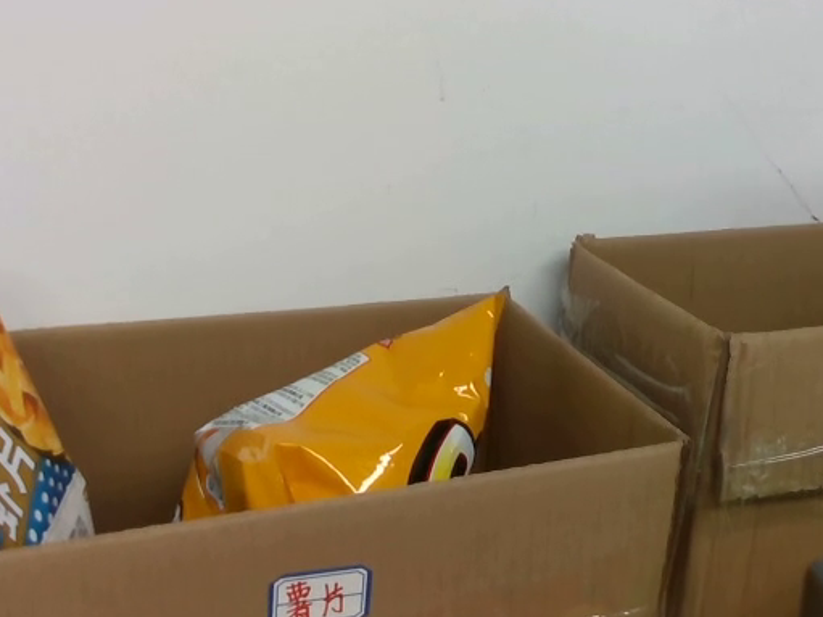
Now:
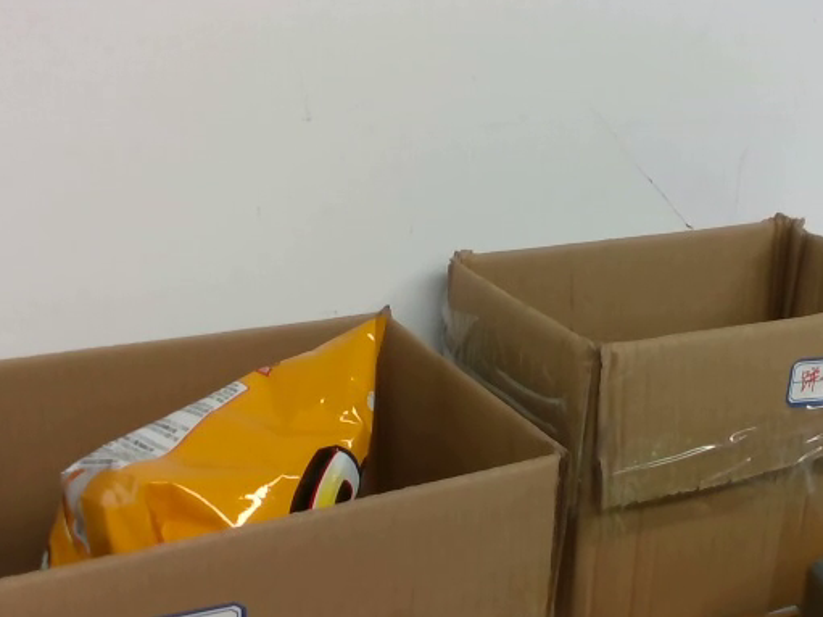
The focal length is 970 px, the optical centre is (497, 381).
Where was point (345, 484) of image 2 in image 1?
[461, 457]
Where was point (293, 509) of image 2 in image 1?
[412, 480]
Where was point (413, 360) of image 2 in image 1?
[530, 340]
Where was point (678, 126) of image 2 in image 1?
[813, 115]
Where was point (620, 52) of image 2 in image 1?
[758, 37]
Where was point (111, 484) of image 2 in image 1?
[246, 442]
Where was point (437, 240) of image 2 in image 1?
[557, 223]
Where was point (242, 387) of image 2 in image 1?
[364, 358]
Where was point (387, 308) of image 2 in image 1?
[506, 288]
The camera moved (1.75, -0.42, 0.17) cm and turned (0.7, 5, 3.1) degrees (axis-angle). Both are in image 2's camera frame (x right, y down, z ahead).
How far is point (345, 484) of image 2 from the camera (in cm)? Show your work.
Same point in image 1: (461, 457)
Lens distortion: small
Without the rotation = (461, 457) rotated by (-0.7, -5, -3.1) degrees = (380, 474)
Shift in x = 380 - 345 = 35 px
Pixels from centre = 380 - 497 = -117 px
Depth = (focal length × move right - pixels from centre × move ahead) / shift = (970 × 1.75 - (-117) × 0.17) / 35 = (1697.5 - (-19.89)) / 35 = 1717.39 / 35 = 49.1 cm
